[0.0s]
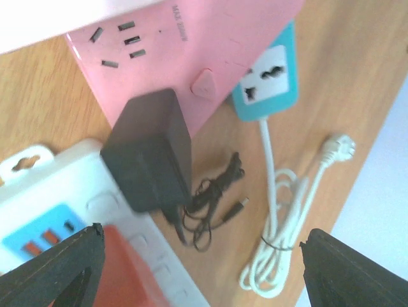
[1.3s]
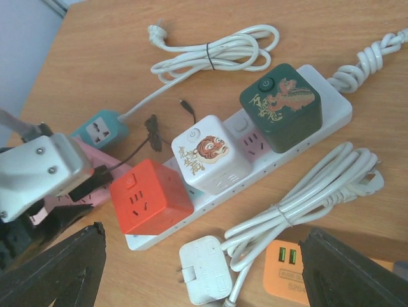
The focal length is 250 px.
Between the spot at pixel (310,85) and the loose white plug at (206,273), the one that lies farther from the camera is the loose white plug at (206,273).
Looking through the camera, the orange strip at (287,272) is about 23 cm away.
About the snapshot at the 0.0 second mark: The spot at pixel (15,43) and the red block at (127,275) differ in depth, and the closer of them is the spot at pixel (15,43).
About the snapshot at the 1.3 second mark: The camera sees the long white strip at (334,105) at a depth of 25 cm.
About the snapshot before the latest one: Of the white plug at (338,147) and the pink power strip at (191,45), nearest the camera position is the pink power strip.
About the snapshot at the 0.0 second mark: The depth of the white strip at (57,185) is 13 cm.
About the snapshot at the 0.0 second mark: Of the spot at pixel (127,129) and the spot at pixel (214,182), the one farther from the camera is the spot at pixel (214,182).
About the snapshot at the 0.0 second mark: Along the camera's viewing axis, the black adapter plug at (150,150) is 9 cm out.
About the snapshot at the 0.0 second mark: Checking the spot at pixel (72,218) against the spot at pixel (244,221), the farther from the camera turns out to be the spot at pixel (244,221).
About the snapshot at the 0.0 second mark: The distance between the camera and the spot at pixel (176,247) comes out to 24 cm.
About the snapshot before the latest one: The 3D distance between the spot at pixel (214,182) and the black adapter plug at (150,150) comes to 13 cm.
